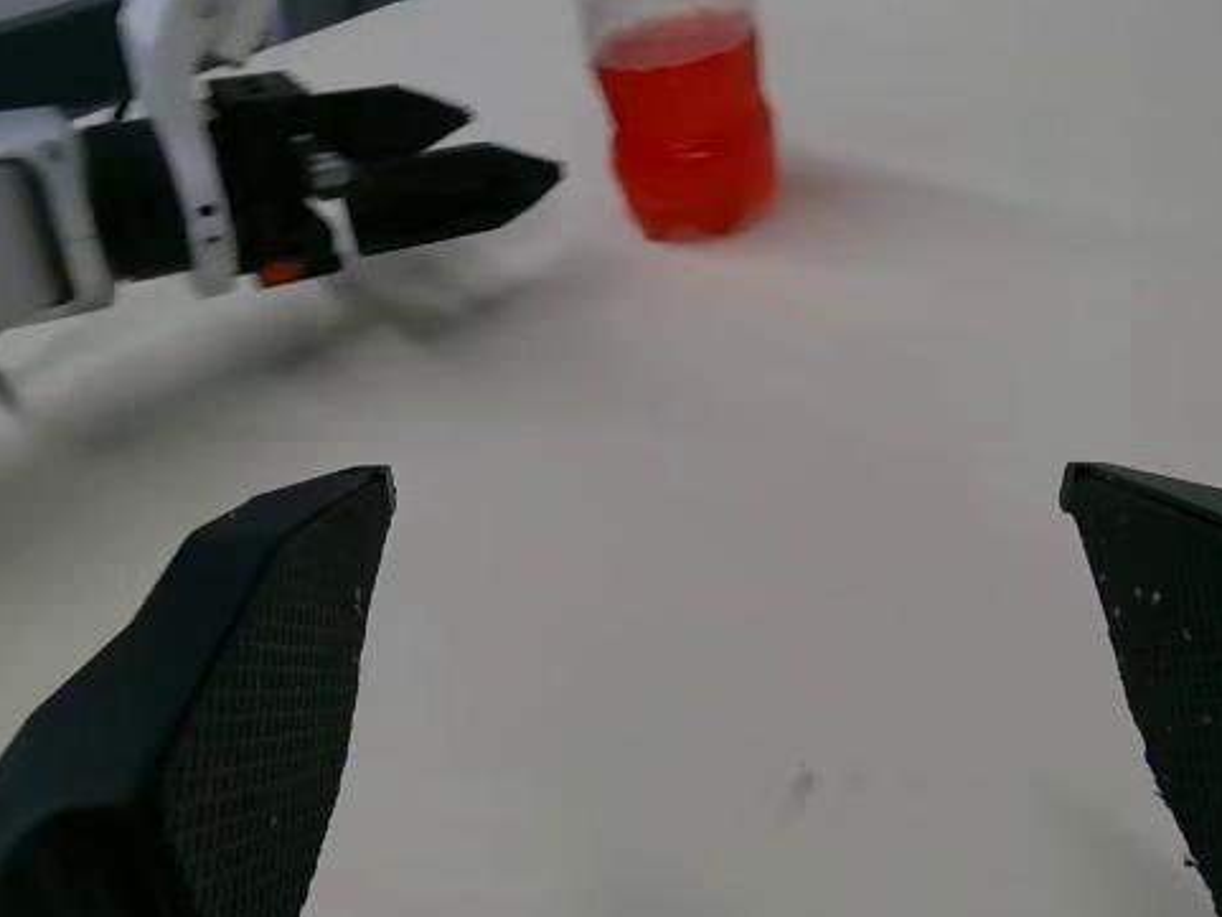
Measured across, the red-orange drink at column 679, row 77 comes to 5.5 centimeters.
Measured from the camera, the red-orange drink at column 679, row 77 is 32.9 centimeters away.
